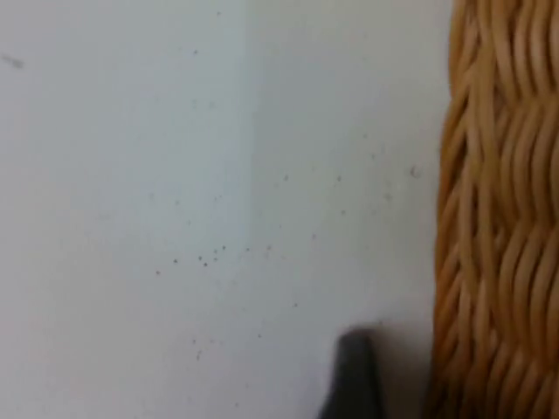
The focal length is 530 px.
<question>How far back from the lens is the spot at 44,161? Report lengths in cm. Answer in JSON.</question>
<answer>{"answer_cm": 10.3}</answer>
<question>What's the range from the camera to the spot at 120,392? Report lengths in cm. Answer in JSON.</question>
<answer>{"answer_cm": 11.4}</answer>
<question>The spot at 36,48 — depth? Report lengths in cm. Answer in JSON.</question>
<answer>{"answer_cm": 10.1}</answer>
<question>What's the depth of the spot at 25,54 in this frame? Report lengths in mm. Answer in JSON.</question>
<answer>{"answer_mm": 100}</answer>
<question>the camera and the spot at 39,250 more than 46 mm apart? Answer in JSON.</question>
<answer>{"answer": true}</answer>
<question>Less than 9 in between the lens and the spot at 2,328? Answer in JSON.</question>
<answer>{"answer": true}</answer>
